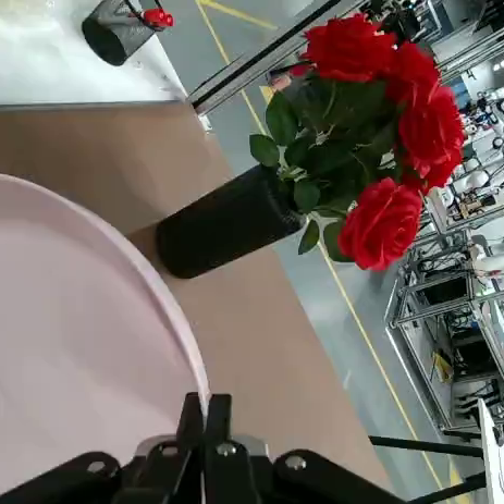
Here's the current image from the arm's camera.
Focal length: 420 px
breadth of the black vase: 90 mm.
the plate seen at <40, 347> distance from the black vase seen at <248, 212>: 342 mm.
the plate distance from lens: 189 mm.
